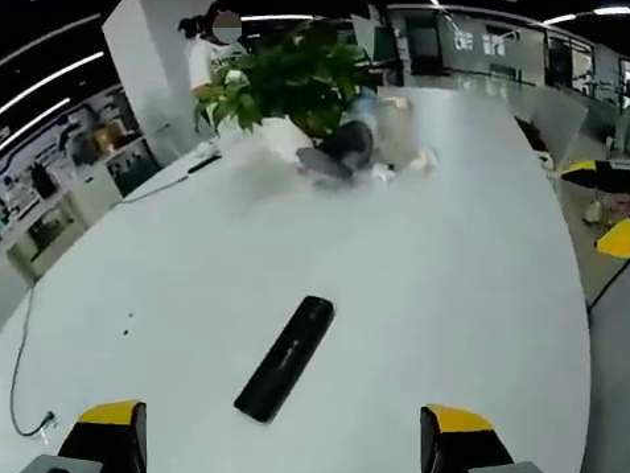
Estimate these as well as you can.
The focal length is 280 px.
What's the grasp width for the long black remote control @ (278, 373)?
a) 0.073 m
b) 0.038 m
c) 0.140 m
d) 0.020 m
b) 0.038 m
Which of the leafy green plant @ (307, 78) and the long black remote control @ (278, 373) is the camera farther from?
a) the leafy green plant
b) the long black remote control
a) the leafy green plant
